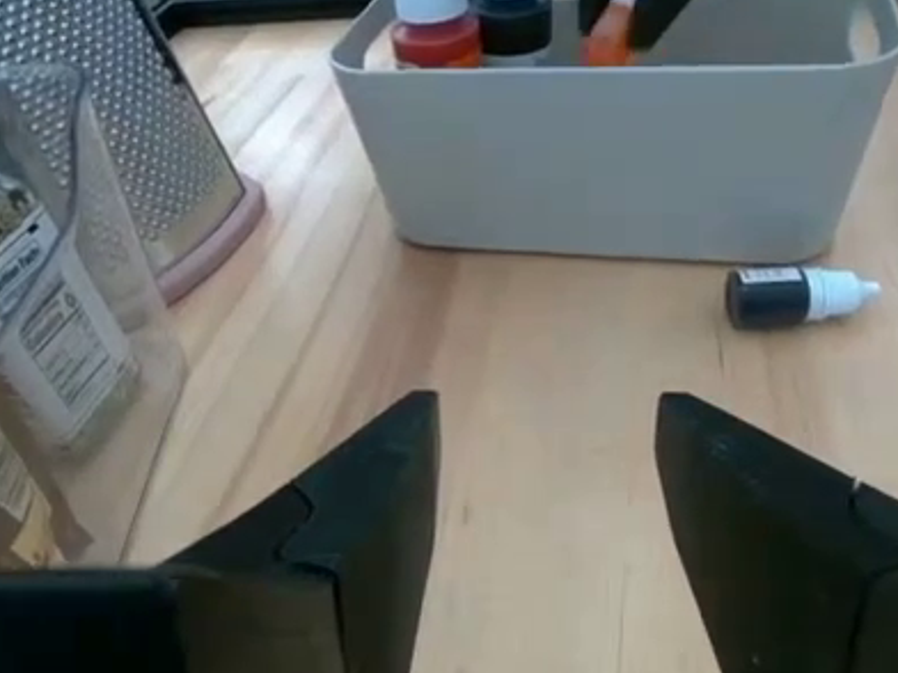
Tell me whether the jaws would still fall short of the small dark bottle once pushed 0.06m along their axis.

Yes.

